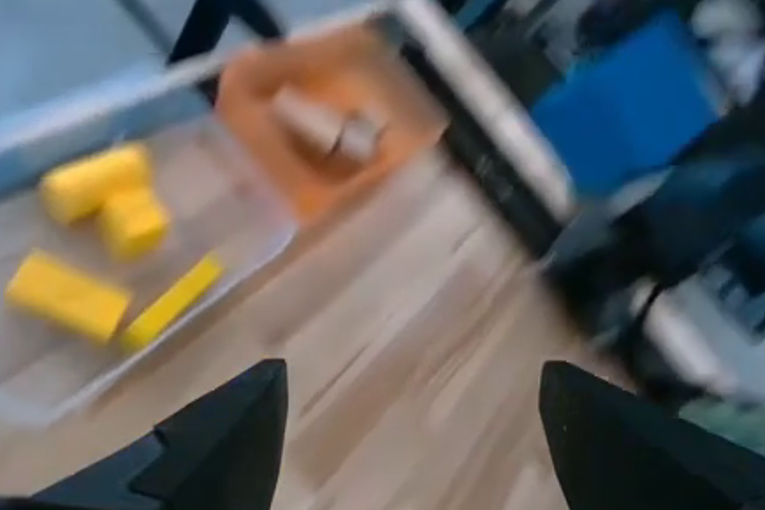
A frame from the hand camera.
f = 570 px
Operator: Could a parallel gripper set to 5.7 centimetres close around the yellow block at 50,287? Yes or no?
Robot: yes
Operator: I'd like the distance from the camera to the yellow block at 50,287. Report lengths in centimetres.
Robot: 32.3 centimetres
